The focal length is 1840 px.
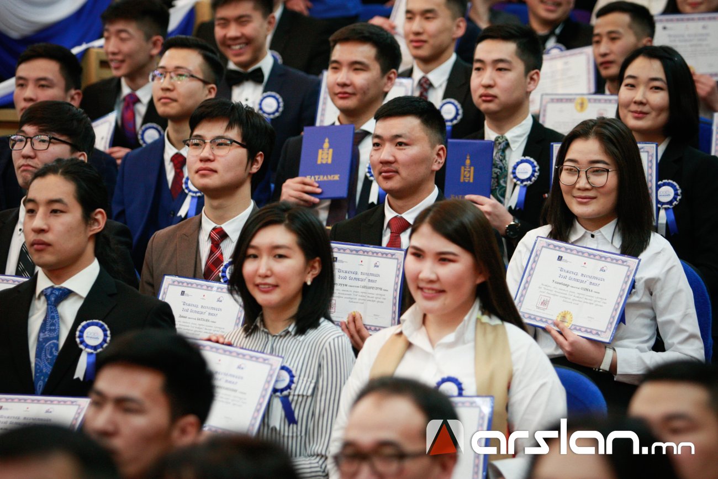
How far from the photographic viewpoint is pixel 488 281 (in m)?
6.54

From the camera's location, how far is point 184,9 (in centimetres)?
1579

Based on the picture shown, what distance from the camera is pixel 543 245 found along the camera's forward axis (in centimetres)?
779

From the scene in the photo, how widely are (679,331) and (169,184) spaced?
14.6 ft

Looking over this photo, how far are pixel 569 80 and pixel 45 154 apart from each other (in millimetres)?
4233

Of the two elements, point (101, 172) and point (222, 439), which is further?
point (101, 172)

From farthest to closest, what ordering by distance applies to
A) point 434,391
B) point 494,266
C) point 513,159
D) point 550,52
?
point 550,52 > point 513,159 > point 494,266 > point 434,391

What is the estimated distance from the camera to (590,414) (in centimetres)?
433

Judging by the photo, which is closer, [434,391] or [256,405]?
[434,391]

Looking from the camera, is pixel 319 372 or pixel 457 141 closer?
pixel 319 372

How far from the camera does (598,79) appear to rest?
13.4 meters

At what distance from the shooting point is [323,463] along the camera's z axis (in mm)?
6641

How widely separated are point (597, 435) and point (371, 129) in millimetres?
7210

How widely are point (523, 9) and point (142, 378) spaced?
11453 millimetres

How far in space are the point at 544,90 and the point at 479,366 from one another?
700 centimetres

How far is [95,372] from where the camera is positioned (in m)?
7.10

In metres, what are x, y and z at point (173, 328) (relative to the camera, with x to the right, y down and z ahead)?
(-0.75, 0.36, 7.43)

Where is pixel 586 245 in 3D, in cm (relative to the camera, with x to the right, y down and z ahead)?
(101, 2, 819)

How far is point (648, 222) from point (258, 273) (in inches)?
72.5

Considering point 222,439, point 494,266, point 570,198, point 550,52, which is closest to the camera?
point 222,439

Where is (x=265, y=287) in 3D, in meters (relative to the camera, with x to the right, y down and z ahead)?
(-0.36, 0.19, 7.20)

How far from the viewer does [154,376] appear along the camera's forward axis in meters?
5.37

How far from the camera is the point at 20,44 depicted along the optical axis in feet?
46.6
